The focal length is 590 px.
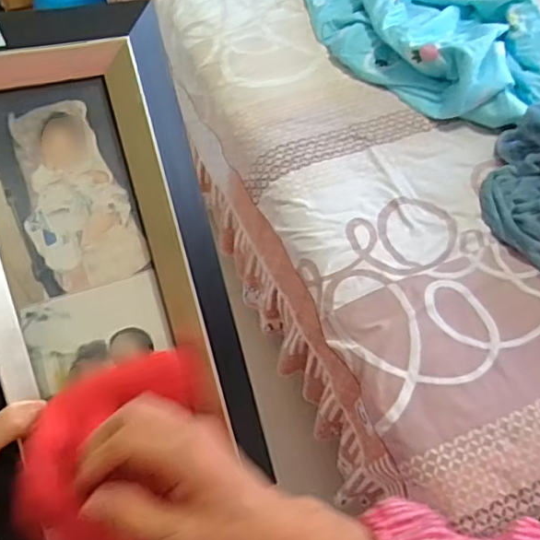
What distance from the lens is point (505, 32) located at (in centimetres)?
135.7

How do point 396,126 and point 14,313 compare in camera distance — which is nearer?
point 14,313

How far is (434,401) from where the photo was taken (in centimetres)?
98.4

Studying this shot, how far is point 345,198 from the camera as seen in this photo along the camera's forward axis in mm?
1173

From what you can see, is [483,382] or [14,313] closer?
[14,313]

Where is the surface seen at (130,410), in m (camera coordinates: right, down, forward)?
(-0.082, 0.082, 0.350)

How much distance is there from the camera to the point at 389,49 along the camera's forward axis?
52.86 inches

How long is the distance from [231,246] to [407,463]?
0.752 meters

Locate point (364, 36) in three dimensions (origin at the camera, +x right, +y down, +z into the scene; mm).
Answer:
(219, -544, 1350)

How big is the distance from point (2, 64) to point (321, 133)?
94.6 centimetres

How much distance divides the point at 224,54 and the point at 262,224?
1.529 ft

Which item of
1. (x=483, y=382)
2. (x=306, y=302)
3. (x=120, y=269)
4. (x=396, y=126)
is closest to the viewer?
(x=120, y=269)

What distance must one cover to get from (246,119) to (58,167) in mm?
921

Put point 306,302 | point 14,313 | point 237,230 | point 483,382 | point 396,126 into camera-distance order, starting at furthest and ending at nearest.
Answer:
point 237,230 → point 396,126 → point 306,302 → point 483,382 → point 14,313

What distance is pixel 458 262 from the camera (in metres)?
1.110

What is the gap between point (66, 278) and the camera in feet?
1.357

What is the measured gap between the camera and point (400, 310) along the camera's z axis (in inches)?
40.98

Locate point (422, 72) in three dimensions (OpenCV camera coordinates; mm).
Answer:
(336, -437, 1290)

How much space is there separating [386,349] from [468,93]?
59.9 cm

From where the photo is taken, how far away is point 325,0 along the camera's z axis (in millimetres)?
1499

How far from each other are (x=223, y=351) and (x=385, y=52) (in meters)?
1.088

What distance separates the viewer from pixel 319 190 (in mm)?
1167

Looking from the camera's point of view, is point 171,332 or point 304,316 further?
point 304,316
